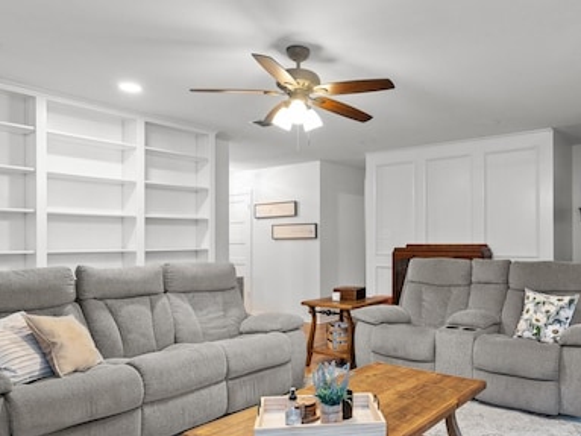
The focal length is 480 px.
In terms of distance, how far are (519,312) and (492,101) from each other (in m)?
1.80

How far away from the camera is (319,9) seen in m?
2.57

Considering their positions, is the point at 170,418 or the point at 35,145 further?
the point at 35,145

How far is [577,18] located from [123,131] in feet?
13.0

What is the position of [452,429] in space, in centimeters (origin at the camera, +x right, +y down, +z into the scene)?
(84, 110, 232)

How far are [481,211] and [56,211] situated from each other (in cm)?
424

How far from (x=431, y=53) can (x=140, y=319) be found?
2701mm

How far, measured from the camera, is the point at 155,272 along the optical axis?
3.83m

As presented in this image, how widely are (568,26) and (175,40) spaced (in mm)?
2277

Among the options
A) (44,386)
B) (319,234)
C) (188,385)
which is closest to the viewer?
(44,386)

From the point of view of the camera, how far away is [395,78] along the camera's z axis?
352 centimetres

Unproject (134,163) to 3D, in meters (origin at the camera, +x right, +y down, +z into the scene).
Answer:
(-1.42, -0.50, 4.81)

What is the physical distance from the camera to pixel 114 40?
3.13 metres

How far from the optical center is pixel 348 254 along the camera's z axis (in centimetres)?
738

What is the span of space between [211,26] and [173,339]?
7.15 ft

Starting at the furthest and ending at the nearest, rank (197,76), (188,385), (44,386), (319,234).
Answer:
(319,234)
(197,76)
(188,385)
(44,386)

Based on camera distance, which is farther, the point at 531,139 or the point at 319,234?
the point at 319,234

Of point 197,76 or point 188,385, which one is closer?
point 188,385

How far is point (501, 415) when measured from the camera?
3.03m

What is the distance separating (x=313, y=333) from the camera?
16.0 feet

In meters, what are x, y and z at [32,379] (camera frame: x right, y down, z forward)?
(-1.31, 0.84, 2.66)

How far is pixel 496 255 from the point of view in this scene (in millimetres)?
5211

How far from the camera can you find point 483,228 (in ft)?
17.4
